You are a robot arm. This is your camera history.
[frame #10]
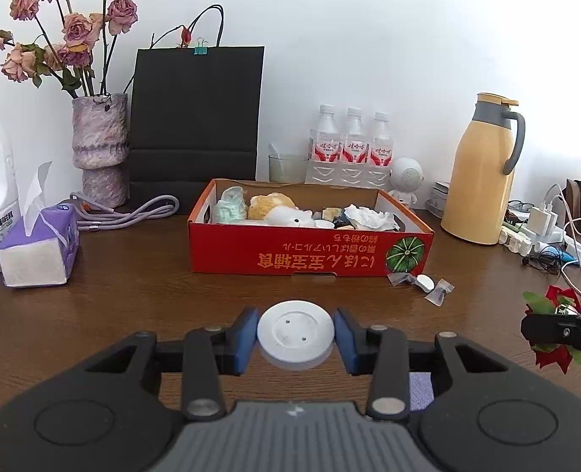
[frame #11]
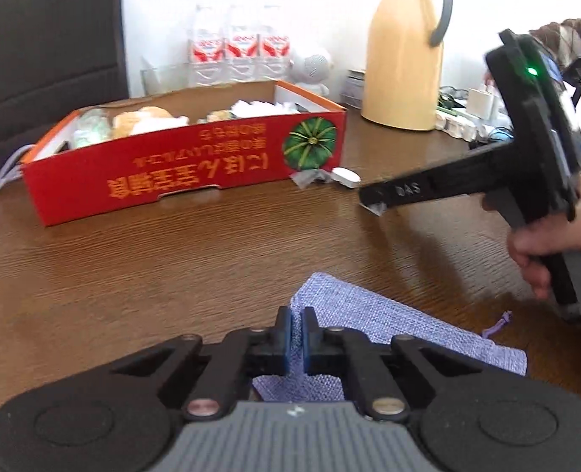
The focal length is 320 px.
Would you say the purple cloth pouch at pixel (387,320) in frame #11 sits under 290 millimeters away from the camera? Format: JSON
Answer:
{"value": true}
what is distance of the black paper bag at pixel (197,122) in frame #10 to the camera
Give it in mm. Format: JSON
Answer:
{"value_mm": 536}
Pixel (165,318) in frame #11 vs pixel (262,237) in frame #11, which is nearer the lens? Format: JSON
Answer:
{"value": "pixel (165,318) in frame #11"}
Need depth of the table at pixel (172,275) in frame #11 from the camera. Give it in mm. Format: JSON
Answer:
{"value_mm": 203}
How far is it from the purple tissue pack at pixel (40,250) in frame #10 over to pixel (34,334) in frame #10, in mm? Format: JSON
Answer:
{"value_mm": 106}
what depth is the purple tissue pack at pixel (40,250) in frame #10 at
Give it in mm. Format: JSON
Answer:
{"value_mm": 294}
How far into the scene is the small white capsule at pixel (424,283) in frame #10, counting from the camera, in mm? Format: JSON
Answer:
{"value_mm": 396}
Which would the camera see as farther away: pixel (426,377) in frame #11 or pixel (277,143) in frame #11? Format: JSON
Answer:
{"value": "pixel (277,143) in frame #11"}
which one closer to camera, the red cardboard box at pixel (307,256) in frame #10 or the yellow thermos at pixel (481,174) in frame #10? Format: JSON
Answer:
{"value": "red cardboard box"}
